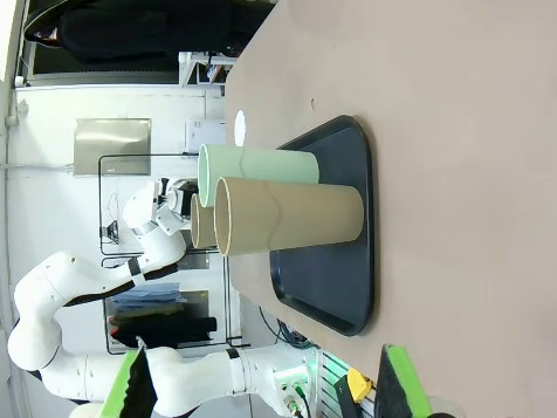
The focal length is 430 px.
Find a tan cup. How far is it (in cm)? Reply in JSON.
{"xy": [262, 216], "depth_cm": 42.6}
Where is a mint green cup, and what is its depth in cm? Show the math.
Pixel: (289, 166)
Opposite edges: (198, 175), (318, 175)
Apparent size = 318 − 198 = 120 px
True size ≈ 16.9 cm
Distance from the camera = focal length × true size ÷ apparent size = 430 × 16.9 ÷ 120 = 60.6 cm
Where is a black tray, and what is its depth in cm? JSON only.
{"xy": [325, 281], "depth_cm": 56.5}
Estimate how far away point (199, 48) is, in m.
2.382
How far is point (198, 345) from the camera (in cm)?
424.3
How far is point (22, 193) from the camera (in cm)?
385.5
